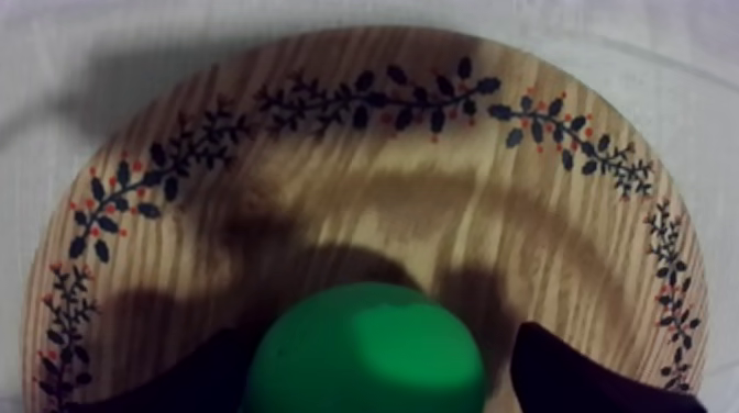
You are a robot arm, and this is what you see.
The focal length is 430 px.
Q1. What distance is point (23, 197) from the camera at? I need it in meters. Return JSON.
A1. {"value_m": 0.129}

